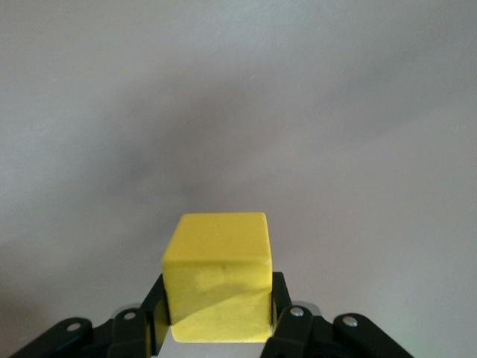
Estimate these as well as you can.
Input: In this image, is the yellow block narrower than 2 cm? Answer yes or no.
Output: no
